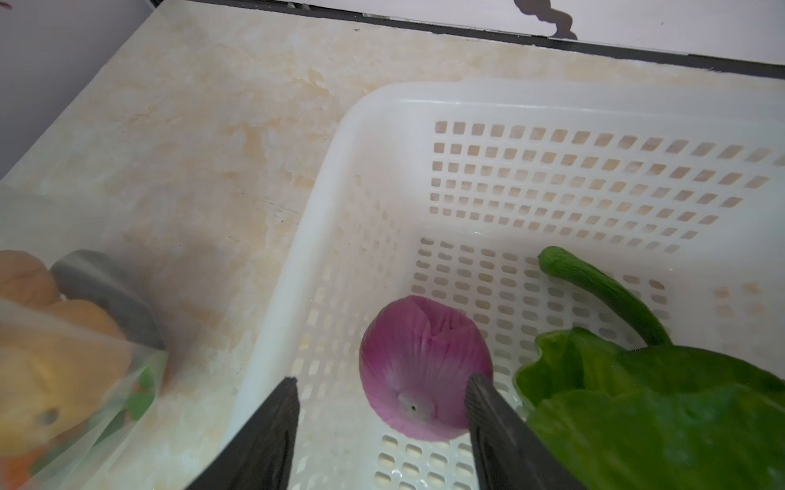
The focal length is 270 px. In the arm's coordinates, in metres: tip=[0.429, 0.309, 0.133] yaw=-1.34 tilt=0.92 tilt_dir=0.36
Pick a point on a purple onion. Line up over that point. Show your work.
Purple onion: pixel (423, 349)
Going straight down, the gripper lands at: (394, 384)
Gap right in the image ≈ 0.015 m
Gap up in the image ≈ 0.014 m
Image right, in the arm's axes = (cos(yaw), sin(yaw)) = (cos(-1.34), sin(-1.34)) = (0.229, -0.973)
Image up, in the arm's axes = (-sin(yaw), cos(yaw)) = (0.973, 0.229)
Move = gap right · image right + gap up · image up = 0.015 · (0.229, -0.973) + 0.014 · (0.973, 0.229) = (0.017, -0.011) m
New position = tip + move = (0.429, 0.309) + (0.017, -0.011) = (0.446, 0.298) m
Distance to move = √(0.017² + (-0.011)²) = 0.02025 m
Lined up before the move (within 0.02 m)? 0.02025 ≥ 0.02, so no
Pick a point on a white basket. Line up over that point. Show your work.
White basket: pixel (467, 174)
Going straight down, the gripper lands at: (394, 384)
Gap right in the image ≈ 0.052 m
Gap up in the image ≈ 0.117 m
Image right, in the arm's axes = (cos(yaw), sin(yaw)) = (cos(-1.34), sin(-1.34)) = (0.229, -0.973)
Image up, in the arm's axes = (-sin(yaw), cos(yaw)) = (0.973, 0.229)
Move = gap right · image right + gap up · image up = 0.052 · (0.229, -0.973) + 0.117 · (0.973, 0.229) = (0.126, -0.024) m
New position = tip + move = (0.429, 0.309) + (0.126, -0.024) = (0.555, 0.285) m
Distance to move = √(0.126² + (-0.024)²) = 0.128 m
Lined up before the move (within 0.02 m)? 0.128 ≥ 0.02, so no
